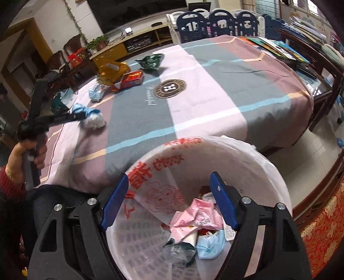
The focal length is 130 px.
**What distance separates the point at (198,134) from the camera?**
23 cm.

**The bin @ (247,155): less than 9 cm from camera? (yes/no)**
No.

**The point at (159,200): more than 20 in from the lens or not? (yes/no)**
No.

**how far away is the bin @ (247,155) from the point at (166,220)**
24 cm.

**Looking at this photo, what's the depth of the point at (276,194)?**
13 cm.

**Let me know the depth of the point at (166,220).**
28 cm.

